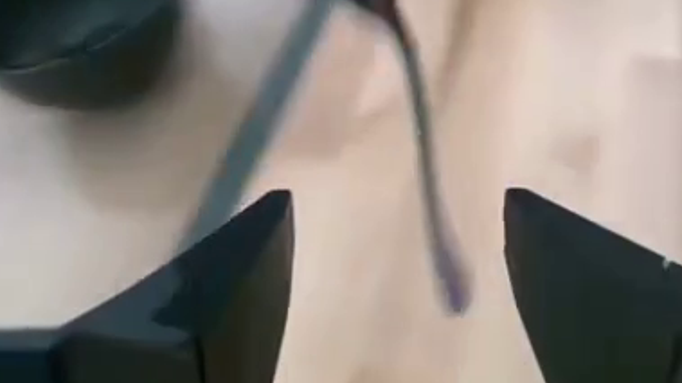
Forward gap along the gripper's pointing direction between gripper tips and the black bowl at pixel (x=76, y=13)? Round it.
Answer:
0.32 m more.
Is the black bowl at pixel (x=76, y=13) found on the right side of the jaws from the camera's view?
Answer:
No
